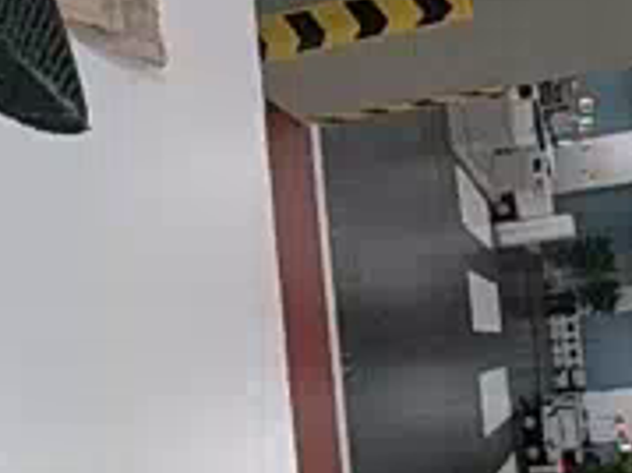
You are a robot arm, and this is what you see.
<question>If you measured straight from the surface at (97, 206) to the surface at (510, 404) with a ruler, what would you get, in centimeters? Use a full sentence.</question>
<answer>The Euclidean distance from the surface at (97, 206) to the surface at (510, 404) measures 812cm.</answer>
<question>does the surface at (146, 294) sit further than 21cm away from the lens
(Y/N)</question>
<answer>Y</answer>
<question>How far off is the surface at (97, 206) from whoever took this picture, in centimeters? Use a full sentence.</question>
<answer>The camera sees the surface at (97, 206) at a depth of 40cm.</answer>
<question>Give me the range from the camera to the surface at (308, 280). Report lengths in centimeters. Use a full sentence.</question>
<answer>The camera sees the surface at (308, 280) at a depth of 301cm.</answer>
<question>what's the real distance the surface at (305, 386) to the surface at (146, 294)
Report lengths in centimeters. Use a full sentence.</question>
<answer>The real-world distance between the surface at (305, 386) and the surface at (146, 294) is approximately 246cm.</answer>
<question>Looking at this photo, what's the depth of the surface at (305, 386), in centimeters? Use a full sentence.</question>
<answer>Measured from the camera, the surface at (305, 386) is 283cm away.</answer>
